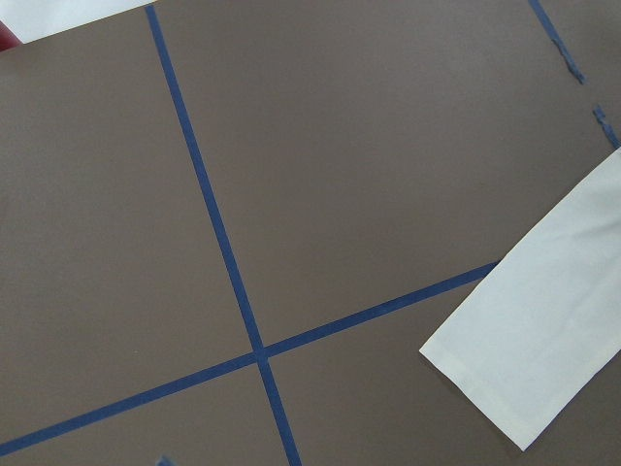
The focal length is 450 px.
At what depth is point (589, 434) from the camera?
39.0cm

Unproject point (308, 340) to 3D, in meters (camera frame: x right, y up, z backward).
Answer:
(-0.003, -0.096, -0.413)

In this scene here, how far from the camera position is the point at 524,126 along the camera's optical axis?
0.459 meters

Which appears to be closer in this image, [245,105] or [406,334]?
[406,334]

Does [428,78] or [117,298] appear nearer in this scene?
[117,298]

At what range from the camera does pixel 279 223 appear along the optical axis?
439mm

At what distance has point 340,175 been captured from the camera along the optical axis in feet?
1.474

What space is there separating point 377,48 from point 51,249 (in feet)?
1.278

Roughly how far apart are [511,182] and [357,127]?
16.2cm

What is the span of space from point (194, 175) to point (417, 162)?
0.224 m

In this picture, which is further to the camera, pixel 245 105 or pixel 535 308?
pixel 245 105

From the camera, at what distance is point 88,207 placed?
1.462 ft

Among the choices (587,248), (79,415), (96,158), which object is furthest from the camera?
(96,158)

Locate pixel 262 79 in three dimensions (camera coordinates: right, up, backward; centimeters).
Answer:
(-5.1, 16.5, -47.6)

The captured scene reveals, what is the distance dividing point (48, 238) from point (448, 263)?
0.387 meters

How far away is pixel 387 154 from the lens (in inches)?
17.86

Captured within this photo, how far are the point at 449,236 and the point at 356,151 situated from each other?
124mm

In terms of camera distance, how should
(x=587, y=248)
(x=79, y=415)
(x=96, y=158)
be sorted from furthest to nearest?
(x=96, y=158), (x=587, y=248), (x=79, y=415)

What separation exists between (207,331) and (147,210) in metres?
0.133

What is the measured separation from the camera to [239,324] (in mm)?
417

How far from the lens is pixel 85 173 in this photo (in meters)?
0.454

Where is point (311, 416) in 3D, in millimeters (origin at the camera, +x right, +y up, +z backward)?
(1, -160, -398)

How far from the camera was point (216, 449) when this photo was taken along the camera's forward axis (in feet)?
1.288
